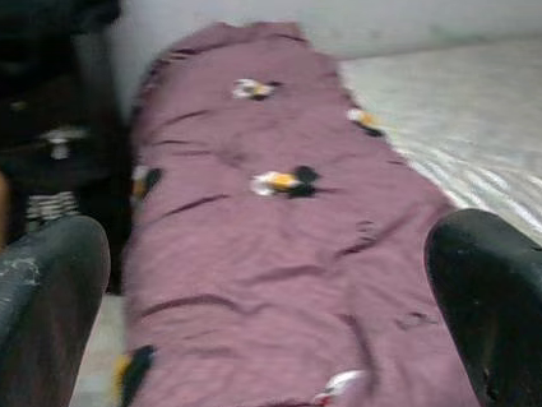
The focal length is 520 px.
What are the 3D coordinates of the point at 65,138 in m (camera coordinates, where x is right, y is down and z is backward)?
(-0.471, -0.149, -1.169)

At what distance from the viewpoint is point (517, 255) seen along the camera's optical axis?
0.252 ft

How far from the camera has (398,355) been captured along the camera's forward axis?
0.463 m

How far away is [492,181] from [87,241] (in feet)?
2.878

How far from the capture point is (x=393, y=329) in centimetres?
49.8

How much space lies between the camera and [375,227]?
736mm

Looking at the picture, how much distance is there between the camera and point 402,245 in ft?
2.295

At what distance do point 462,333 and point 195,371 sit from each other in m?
0.490

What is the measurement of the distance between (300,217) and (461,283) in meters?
0.696

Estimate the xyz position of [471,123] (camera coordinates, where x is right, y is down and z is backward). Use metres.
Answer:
(0.402, -0.162, -1.081)

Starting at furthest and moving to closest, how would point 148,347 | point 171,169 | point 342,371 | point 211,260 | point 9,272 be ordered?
point 171,169 → point 211,260 → point 148,347 → point 342,371 → point 9,272

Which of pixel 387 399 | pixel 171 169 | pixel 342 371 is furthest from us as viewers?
pixel 171 169

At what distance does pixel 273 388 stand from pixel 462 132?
73.2 centimetres

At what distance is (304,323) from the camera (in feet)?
1.884

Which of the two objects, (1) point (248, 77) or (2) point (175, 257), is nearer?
(2) point (175, 257)

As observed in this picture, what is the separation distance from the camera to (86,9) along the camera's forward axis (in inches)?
40.76

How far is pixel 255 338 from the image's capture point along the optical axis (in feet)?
1.854

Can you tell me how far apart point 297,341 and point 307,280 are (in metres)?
0.108

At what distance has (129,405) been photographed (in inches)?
21.66

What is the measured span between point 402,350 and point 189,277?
1.003 ft

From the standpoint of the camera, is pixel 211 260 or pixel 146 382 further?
pixel 211 260

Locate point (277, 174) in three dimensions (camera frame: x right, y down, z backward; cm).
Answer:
(1.0, -5.0, -90.5)

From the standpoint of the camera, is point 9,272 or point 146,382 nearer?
point 9,272
